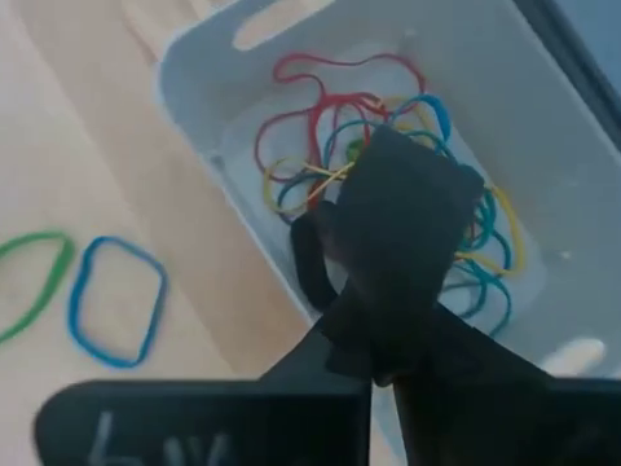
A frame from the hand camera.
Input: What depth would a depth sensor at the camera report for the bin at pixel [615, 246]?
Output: 18.2 cm
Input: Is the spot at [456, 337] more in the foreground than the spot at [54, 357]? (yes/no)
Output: Yes
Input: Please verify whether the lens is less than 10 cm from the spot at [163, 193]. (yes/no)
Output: No
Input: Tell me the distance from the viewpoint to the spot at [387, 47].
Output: 23.9 cm
